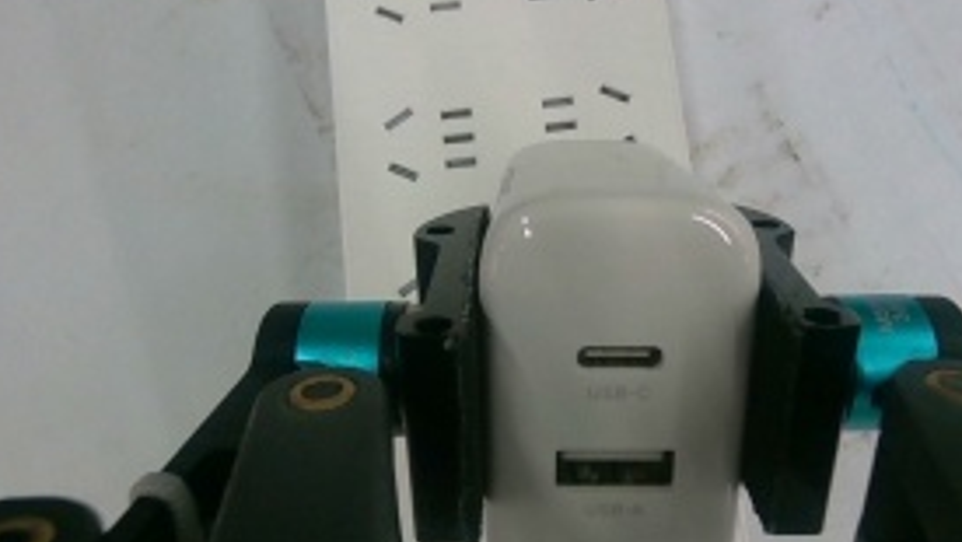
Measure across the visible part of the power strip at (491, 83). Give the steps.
Real span ~ 8.3 cm
Edges: (334, 96), (676, 70)
Span in the image = sqrt((676 - 334)**2 + (96 - 70)**2) = 343 px
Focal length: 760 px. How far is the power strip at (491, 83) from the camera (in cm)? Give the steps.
Depth = focal length * real span / span in the image = 760 * 8.3 / 343 = 18.4 cm
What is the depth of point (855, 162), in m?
0.211
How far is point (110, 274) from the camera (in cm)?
21.0
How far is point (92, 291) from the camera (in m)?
0.209
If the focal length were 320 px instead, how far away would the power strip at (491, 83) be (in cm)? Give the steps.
Depth = focal length * real span / span in the image = 320 * 8.3 / 343 = 7.7 cm
